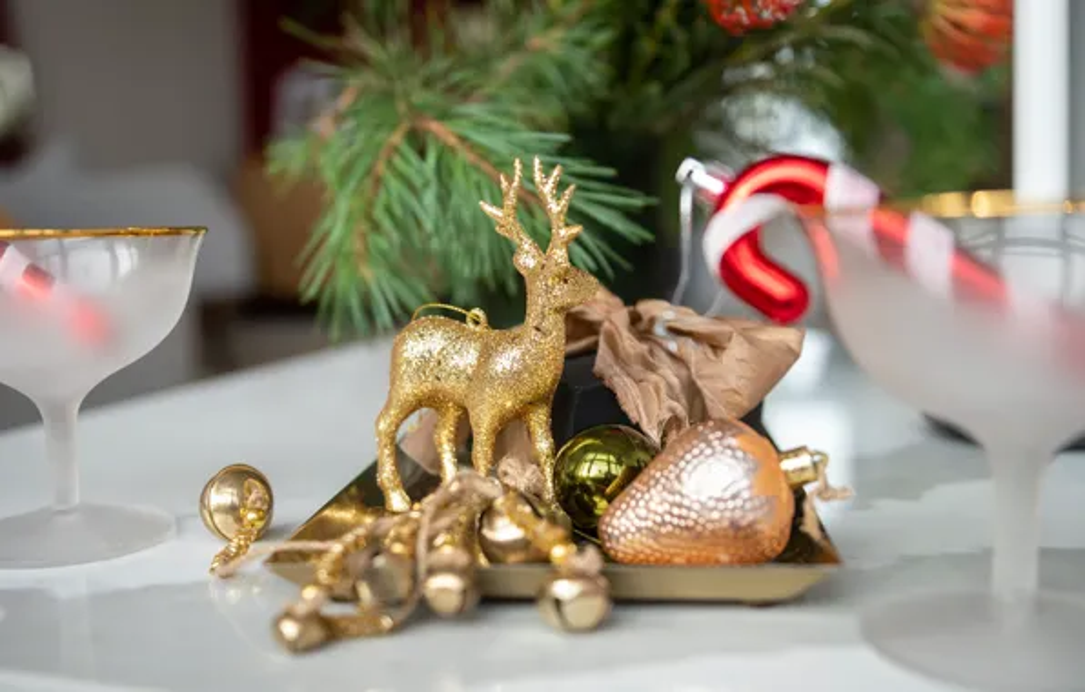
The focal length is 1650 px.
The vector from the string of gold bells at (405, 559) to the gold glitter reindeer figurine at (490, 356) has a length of 10.4 centimetres.
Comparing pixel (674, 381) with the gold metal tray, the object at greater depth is pixel (674, 381).
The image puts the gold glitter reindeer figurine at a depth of 62.8 centimetres.
